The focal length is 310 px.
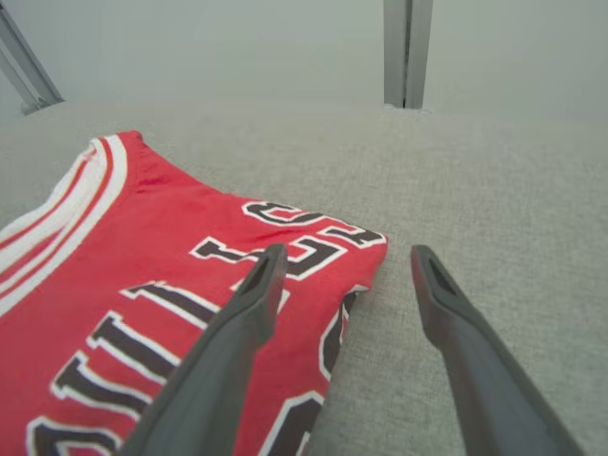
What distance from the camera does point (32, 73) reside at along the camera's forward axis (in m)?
0.91

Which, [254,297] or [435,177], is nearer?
[254,297]

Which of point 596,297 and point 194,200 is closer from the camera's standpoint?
point 596,297

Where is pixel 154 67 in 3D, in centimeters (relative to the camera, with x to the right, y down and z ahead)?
(-35.0, -37.9, 76.3)

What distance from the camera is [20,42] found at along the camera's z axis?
0.87 m

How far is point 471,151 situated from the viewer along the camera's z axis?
0.23 meters

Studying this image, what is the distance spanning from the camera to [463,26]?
0.46 meters

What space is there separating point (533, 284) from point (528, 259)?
0.02 m

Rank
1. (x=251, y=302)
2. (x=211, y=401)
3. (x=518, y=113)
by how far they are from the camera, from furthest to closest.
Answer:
(x=518, y=113)
(x=251, y=302)
(x=211, y=401)

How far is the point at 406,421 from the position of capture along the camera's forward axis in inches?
4.53

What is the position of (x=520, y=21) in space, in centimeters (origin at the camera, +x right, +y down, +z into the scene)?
(32.3, -31.0, 42.4)

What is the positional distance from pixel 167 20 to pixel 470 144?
2.316 ft

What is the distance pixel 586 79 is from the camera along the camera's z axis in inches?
16.84

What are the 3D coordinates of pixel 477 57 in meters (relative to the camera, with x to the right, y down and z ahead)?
(0.283, -0.280, 0.479)

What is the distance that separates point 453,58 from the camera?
49.4cm

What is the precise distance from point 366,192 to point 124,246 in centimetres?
14.9

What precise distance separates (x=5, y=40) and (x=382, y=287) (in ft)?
3.90

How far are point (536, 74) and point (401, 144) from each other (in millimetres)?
389

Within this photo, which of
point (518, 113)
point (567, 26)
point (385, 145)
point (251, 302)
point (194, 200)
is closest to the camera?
point (251, 302)

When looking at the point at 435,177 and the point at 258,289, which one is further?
the point at 435,177

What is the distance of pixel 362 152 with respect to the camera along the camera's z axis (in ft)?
0.85

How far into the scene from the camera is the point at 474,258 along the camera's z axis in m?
0.16

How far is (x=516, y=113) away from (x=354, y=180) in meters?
0.45
